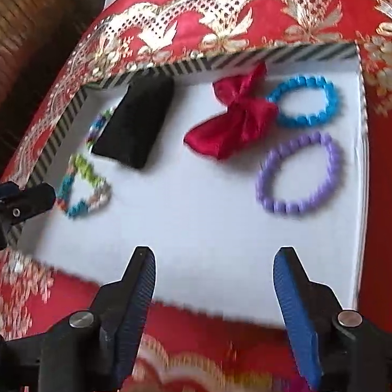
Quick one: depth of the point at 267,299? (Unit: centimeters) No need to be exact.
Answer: approximately 21 centimeters
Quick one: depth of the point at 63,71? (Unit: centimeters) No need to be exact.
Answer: approximately 52 centimeters
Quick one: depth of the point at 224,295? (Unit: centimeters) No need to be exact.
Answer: approximately 22 centimeters
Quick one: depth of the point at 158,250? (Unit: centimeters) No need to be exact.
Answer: approximately 26 centimeters
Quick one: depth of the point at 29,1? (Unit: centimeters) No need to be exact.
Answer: approximately 54 centimeters
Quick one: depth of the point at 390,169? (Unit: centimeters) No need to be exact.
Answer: approximately 21 centimeters
